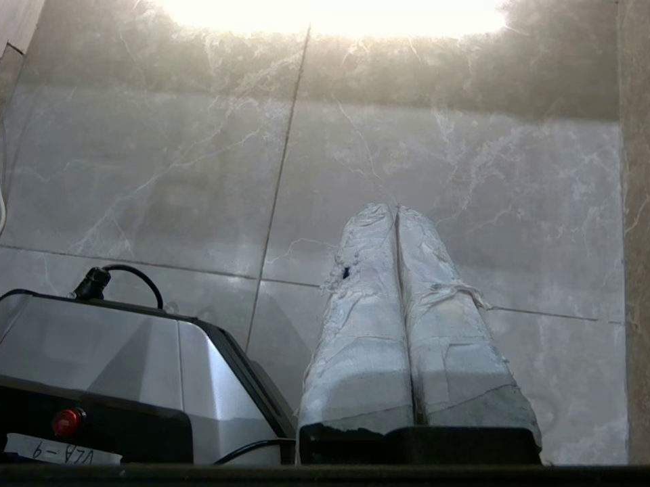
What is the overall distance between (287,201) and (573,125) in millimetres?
504

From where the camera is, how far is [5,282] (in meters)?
0.773

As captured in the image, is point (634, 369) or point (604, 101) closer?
point (634, 369)

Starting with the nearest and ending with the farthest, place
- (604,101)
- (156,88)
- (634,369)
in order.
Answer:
1. (634,369)
2. (604,101)
3. (156,88)

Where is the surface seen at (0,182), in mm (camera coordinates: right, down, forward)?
(-591, -110, 834)

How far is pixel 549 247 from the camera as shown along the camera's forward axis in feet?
2.173

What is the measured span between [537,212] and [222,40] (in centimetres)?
66.4

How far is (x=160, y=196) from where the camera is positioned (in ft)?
2.574

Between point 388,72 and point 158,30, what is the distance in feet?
1.535

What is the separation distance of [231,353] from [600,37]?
825 millimetres

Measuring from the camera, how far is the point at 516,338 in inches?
25.02

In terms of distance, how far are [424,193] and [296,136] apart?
0.248m

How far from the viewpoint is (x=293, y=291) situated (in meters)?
0.707

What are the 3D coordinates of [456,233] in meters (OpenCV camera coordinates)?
(0.212, -0.017, 0.693)

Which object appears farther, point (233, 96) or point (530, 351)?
point (233, 96)

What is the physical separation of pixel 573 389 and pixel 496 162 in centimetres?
37.2

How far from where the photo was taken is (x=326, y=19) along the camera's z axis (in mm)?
840

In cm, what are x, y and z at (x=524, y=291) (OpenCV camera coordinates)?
(30.8, 7.4, 65.1)

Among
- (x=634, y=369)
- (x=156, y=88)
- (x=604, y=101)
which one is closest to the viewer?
(x=634, y=369)

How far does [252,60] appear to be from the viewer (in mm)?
837

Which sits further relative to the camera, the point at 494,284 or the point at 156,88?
the point at 156,88

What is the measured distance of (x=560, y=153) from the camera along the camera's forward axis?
702 mm

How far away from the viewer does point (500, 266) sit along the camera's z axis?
2.187 ft
